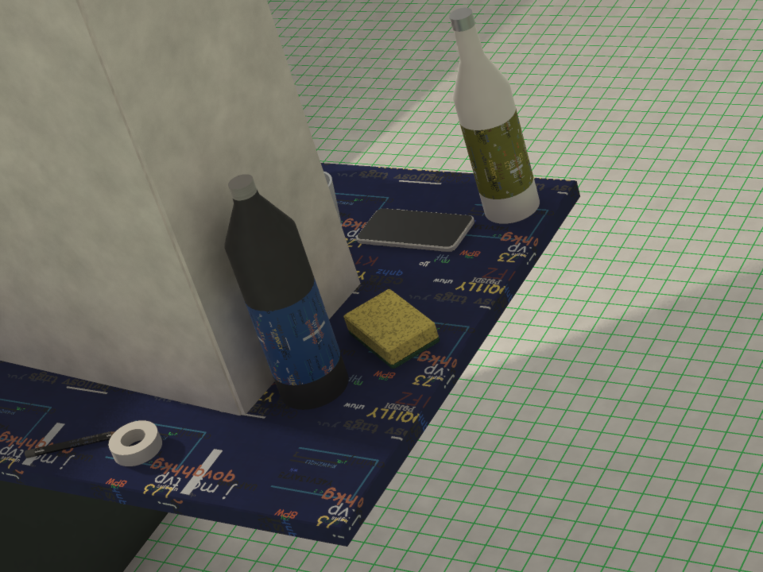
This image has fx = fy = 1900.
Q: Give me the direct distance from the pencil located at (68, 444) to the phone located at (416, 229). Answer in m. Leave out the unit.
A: 0.55
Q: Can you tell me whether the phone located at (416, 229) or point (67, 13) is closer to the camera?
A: point (67, 13)
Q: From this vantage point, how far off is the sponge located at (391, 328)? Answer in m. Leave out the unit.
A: 2.36
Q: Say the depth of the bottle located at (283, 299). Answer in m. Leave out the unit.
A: 2.23
